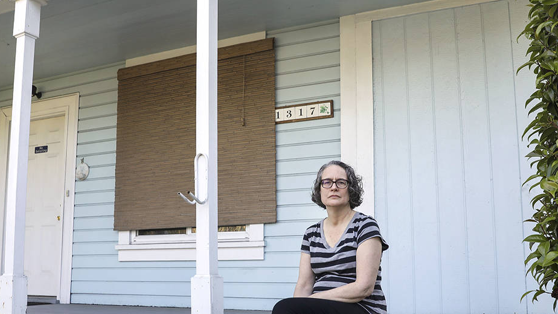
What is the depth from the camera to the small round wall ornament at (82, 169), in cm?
503.5
